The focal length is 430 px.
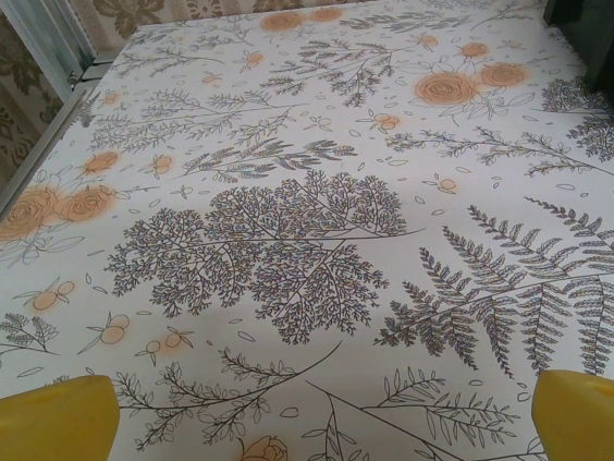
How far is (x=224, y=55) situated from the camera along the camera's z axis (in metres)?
0.361

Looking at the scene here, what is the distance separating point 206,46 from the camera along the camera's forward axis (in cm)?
37.7

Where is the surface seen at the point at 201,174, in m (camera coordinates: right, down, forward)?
(-0.064, -0.034, 0.262)

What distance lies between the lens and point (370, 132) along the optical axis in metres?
0.266

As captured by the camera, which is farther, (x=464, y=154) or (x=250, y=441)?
(x=464, y=154)

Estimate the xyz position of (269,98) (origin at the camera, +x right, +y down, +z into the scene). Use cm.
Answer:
(-2.7, -9.5, 30.7)

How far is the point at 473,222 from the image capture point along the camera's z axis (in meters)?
0.208

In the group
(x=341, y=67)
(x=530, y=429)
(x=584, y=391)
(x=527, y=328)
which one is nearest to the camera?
(x=584, y=391)

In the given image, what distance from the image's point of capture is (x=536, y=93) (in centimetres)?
26.9

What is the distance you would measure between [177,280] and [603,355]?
18.7 cm

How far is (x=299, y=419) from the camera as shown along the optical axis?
0.159 m

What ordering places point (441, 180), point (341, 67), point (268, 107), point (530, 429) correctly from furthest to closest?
point (341, 67), point (268, 107), point (441, 180), point (530, 429)

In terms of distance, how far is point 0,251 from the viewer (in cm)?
24.2

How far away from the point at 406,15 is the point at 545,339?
0.992ft

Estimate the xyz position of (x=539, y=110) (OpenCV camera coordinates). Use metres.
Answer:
(0.143, -0.074, 0.257)

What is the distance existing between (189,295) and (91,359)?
0.163 ft

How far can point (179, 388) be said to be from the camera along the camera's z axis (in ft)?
0.571

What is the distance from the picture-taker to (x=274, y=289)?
0.655 feet

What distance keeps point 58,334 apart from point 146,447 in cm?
7.7

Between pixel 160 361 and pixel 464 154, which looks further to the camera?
pixel 464 154

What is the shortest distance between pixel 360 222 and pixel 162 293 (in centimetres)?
10.4

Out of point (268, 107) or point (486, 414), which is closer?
point (486, 414)

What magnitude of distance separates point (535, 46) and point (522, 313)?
8.94 inches
